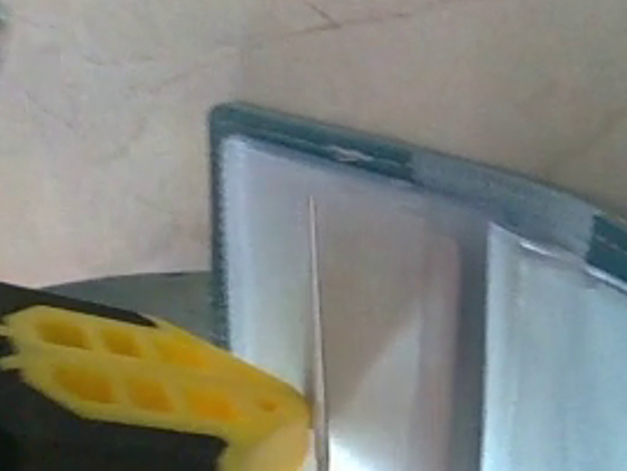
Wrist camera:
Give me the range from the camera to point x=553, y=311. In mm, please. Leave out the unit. 140
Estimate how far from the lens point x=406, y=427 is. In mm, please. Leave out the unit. 163
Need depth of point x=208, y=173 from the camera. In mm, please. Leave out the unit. 213
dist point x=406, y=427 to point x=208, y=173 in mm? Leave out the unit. 81
